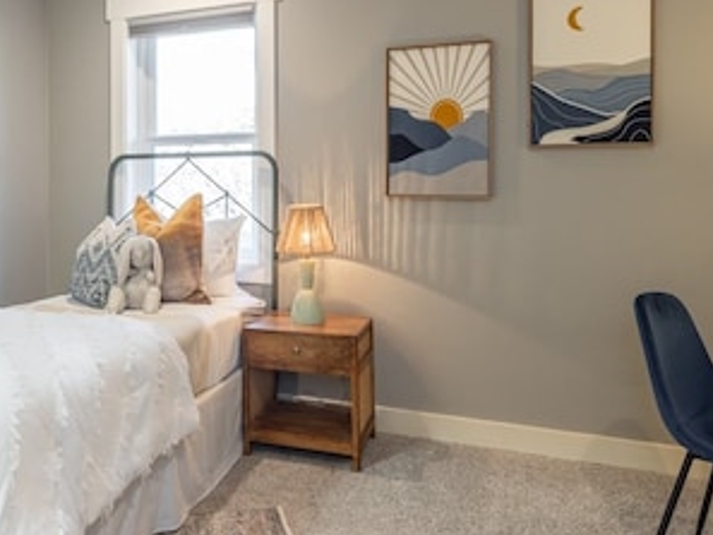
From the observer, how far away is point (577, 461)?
3.00m

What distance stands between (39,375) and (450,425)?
6.70 feet

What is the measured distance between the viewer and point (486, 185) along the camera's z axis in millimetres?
2933

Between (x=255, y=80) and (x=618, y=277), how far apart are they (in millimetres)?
1890

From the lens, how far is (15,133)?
3.15 m

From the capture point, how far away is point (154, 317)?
94.1 inches

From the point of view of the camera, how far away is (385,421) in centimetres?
318

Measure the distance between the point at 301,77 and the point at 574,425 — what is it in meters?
2.01

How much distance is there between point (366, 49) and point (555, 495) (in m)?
2.06

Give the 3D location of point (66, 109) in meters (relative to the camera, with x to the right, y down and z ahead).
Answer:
(-1.73, -0.94, 3.35)

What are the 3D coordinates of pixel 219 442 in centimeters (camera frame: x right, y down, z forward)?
(-58, 71, 257)

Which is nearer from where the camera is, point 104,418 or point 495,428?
point 104,418

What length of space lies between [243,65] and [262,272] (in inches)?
43.5

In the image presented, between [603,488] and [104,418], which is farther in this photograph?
[603,488]

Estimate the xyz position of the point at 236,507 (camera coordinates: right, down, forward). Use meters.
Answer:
(-0.46, 0.87, 2.36)

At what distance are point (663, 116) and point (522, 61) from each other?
0.59 m

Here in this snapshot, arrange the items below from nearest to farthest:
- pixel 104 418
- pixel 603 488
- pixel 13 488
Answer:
pixel 13 488
pixel 104 418
pixel 603 488

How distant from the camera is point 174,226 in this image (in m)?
2.76

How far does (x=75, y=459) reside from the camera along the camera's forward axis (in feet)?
5.09

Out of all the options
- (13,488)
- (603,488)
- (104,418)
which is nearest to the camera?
(13,488)

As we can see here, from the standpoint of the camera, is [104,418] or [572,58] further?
[572,58]

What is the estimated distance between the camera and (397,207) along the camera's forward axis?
3.05 metres

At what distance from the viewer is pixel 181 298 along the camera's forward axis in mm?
2750
